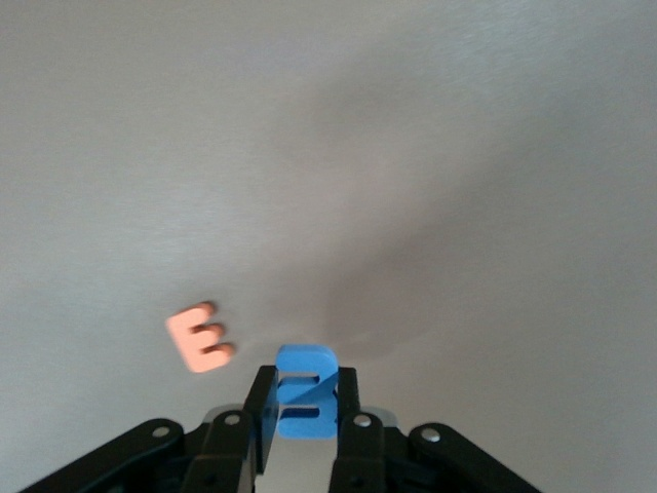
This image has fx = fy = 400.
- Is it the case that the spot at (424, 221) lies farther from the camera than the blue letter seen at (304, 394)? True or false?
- True
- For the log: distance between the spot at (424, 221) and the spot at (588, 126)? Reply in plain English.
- Measured in 3D, the distance from the spot at (424, 221) to the spot at (588, 126) is 8.3 cm.
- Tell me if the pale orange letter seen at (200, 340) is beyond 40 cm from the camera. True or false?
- False
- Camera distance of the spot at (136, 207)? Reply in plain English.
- Relative to the camera, the spot at (136, 207) sits at a depth of 18.8 cm.
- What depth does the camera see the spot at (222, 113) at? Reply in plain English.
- Seen from the camera, the spot at (222, 113) lies at a depth of 17.8 cm.
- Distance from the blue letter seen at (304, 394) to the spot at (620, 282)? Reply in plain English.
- The actual distance between the spot at (620, 282) and the blue letter seen at (304, 394) is close to 16.1 cm.
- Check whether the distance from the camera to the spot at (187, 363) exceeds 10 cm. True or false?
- True
